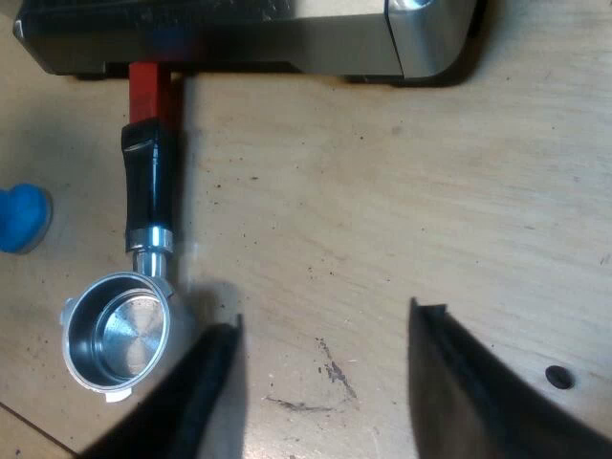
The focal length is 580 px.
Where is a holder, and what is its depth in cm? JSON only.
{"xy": [119, 330], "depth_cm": 30.4}
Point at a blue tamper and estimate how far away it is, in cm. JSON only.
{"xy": [20, 217], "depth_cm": 39.7}
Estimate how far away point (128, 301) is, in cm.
30.4
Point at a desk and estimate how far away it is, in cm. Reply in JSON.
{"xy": [382, 190], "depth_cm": 28.1}
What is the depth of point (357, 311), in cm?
26.6
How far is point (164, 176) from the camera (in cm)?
34.0
